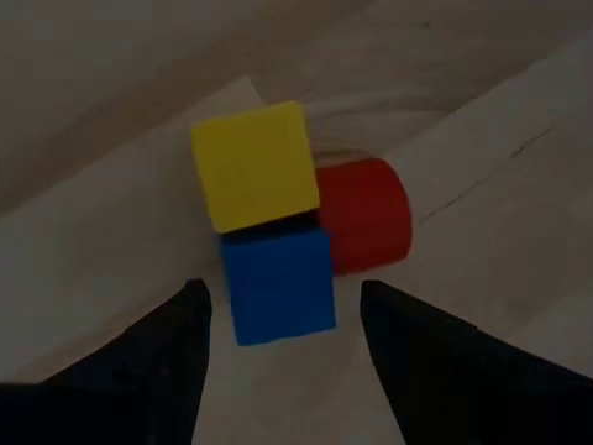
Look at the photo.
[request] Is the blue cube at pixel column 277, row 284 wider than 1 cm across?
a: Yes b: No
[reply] a: Yes
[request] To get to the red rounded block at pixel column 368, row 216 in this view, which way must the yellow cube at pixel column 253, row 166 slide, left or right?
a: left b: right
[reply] b: right
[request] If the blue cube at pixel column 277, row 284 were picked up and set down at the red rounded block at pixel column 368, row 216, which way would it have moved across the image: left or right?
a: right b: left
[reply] a: right
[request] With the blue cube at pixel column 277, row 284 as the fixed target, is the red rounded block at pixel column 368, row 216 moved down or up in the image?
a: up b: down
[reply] b: down
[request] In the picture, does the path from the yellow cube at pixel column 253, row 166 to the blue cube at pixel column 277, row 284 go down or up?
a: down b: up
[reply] a: down
